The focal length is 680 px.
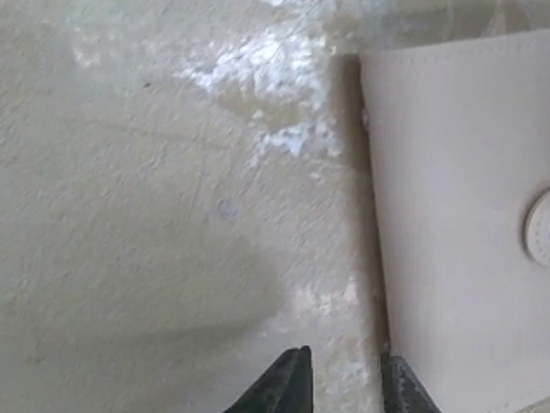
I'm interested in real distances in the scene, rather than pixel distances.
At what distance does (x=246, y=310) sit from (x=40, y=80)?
6.8 cm

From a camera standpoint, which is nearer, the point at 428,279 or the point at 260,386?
the point at 260,386

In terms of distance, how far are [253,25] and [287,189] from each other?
0.127 feet

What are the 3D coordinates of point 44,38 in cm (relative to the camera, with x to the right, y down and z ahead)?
(-4.5, -3.3, 14.4)

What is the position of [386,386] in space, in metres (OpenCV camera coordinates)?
(0.020, 0.032, 0.118)

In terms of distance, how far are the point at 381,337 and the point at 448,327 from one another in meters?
0.022

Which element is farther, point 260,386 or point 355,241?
point 355,241

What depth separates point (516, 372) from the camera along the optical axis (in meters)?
0.179

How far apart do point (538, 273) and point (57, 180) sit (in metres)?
0.121

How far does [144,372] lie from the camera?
0.529 feet

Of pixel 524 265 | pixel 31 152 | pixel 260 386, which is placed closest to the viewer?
pixel 260 386

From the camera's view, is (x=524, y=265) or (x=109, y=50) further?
(x=524, y=265)

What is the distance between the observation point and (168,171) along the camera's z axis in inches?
6.15

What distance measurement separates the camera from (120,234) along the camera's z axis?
0.155m

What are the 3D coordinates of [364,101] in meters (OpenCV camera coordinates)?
(0.023, -0.026, 0.170)

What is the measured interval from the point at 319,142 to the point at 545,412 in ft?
0.406

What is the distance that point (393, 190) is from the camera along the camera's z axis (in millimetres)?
164

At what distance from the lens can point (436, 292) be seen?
0.166m

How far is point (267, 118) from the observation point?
16.2 cm

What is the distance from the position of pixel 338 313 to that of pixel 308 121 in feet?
0.166

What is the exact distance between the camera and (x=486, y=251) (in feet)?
0.551

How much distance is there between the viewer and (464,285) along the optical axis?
168 millimetres

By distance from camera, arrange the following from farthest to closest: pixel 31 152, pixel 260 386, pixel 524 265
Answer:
pixel 524 265
pixel 31 152
pixel 260 386
